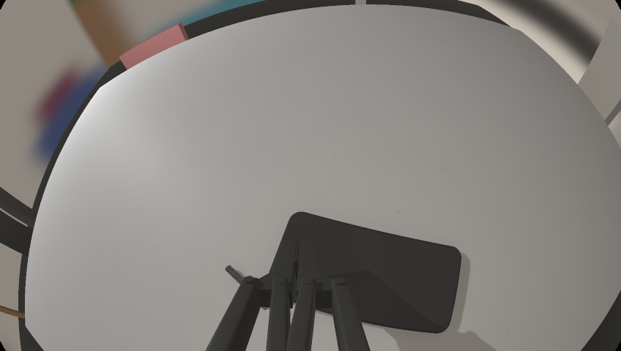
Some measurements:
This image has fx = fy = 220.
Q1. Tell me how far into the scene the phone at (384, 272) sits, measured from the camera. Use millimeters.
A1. 138 millimeters

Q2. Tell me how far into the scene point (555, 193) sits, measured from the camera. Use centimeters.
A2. 14.3 centimeters

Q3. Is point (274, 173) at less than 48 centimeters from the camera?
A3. yes

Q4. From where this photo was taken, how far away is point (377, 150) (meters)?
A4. 0.200 meters

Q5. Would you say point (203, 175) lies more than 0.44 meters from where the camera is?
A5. no

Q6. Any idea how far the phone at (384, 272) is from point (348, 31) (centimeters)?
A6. 39.5 centimeters

